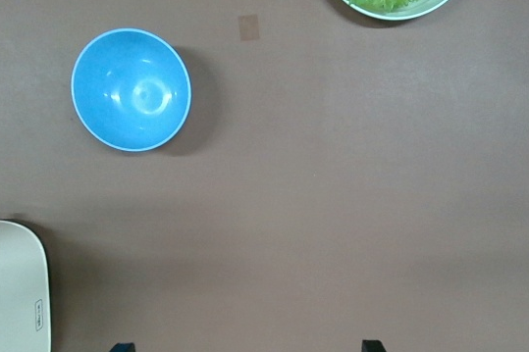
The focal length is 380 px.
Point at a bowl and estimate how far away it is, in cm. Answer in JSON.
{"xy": [131, 83], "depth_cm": 46.6}
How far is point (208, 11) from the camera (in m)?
0.463
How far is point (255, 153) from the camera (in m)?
0.494
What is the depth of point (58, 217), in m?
0.507
